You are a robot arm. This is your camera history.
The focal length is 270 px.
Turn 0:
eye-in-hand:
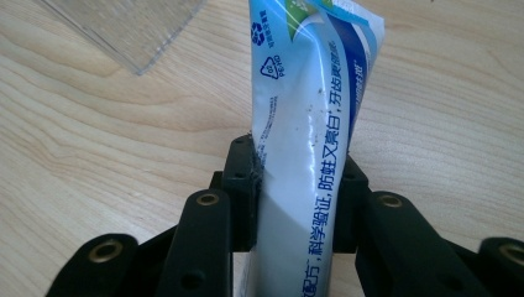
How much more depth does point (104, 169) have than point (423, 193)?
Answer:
2.7 cm
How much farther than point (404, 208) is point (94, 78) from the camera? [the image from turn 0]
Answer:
11.6 cm
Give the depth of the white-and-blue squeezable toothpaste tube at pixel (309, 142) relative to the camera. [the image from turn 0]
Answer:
6.6 cm
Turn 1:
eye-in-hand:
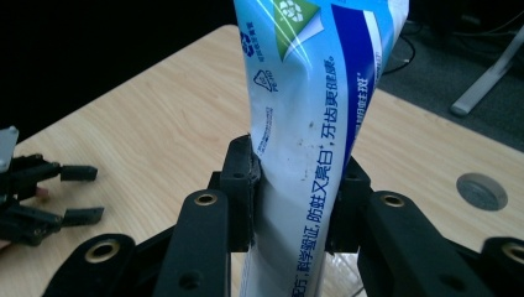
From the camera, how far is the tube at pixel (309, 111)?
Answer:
6.7 cm
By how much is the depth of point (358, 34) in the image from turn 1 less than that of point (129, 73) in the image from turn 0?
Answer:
11.7 cm
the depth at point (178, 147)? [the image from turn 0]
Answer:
16.6 cm
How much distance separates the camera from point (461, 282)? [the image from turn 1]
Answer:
4.8 cm
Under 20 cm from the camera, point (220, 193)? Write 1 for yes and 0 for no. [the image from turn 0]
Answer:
1
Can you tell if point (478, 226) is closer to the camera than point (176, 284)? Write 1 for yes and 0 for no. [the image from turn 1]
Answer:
0
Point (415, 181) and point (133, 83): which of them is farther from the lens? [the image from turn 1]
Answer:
Point (133, 83)
